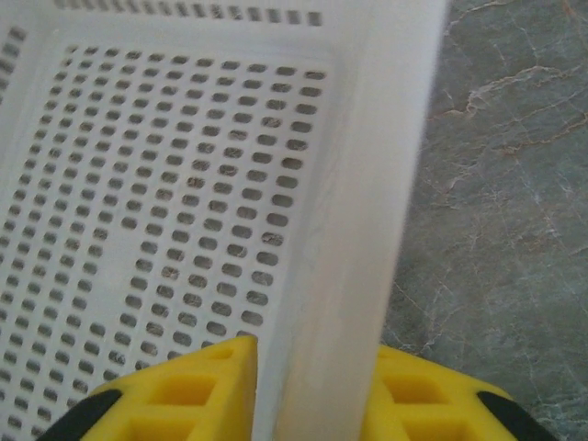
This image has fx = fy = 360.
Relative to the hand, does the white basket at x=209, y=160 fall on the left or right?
left

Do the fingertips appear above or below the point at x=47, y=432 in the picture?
above

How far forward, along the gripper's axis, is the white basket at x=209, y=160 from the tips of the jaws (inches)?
4.1 inches

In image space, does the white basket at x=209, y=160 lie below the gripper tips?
no

